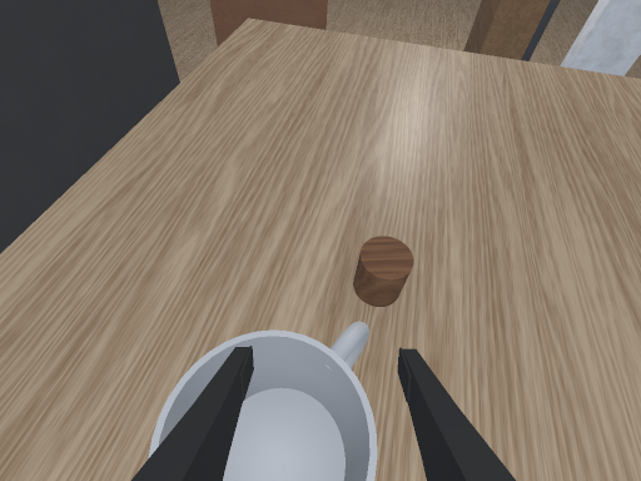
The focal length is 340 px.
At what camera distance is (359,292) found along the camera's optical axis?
272 mm

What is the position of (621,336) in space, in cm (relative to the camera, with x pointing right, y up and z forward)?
(24.0, -7.6, 26.8)

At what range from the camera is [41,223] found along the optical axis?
309 millimetres

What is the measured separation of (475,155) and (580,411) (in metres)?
0.28

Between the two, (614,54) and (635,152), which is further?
(614,54)

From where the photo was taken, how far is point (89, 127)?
574 mm

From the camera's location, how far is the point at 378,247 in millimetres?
258

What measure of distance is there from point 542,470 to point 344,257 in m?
0.20

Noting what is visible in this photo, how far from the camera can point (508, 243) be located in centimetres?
32.2

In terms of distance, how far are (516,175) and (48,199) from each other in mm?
667

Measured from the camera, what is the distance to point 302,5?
154.5 cm

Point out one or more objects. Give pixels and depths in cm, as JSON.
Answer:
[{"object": "cylinder", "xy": [382, 271], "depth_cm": 24.5}, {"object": "mug", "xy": [291, 408], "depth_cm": 22.0}]

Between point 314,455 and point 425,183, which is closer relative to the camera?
point 314,455

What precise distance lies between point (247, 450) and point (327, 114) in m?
0.38

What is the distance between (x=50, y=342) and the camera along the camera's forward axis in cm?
24.3

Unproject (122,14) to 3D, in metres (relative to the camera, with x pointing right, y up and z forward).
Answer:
(-0.346, 0.394, 0.588)

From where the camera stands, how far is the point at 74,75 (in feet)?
1.73

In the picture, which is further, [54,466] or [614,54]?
[614,54]
